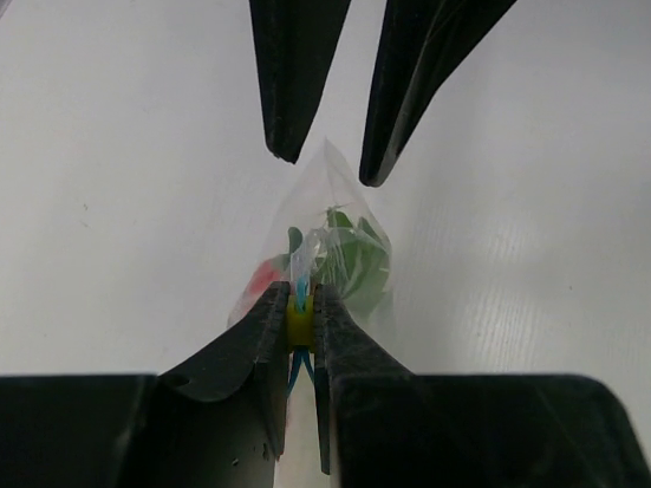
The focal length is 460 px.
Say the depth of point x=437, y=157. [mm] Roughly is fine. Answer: 419 mm
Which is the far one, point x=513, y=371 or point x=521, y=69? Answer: point x=521, y=69
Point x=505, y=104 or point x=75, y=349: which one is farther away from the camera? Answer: point x=505, y=104
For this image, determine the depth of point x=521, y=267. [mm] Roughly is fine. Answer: 383 mm
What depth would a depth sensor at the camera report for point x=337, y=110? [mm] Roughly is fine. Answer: 439 mm
